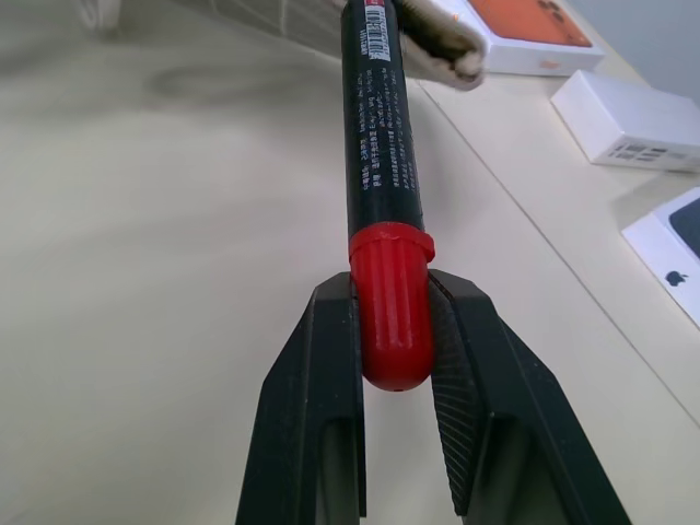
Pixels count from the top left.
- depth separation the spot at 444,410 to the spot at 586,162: 26.9 centimetres
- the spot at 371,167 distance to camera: 10.8 centimetres
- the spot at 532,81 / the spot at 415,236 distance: 36.6 centimetres
